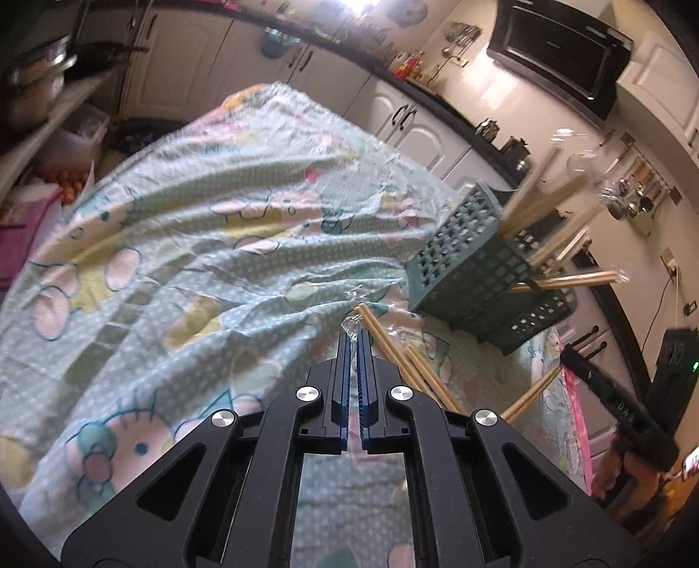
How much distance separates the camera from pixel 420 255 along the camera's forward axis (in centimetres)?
27.7

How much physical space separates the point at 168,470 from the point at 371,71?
1.665 m

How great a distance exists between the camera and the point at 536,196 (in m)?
0.146

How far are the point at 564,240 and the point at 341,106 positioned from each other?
152.7 centimetres

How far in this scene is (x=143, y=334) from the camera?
0.359 feet

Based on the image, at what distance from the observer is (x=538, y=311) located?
0.238 metres

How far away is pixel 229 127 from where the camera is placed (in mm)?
275

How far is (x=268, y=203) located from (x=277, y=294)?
0.308 feet

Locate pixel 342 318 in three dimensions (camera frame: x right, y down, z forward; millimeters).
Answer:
(-5, 28, 188)

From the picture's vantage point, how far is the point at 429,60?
4.744ft

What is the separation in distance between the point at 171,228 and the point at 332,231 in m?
0.144

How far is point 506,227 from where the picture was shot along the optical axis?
174 mm

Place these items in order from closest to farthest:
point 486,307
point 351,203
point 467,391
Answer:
point 467,391 < point 486,307 < point 351,203

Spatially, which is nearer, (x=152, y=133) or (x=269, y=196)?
(x=269, y=196)

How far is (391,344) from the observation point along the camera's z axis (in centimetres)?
19.4

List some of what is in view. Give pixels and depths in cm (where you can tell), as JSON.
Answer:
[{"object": "clear wrapper", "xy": [352, 326]}, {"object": "cartoon cloth", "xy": [175, 245], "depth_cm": 15.3}, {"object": "microwave", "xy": [564, 48]}]

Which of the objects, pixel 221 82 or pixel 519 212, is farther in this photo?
pixel 221 82

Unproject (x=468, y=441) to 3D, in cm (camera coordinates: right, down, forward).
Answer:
(3.4, 4.6, 6.1)
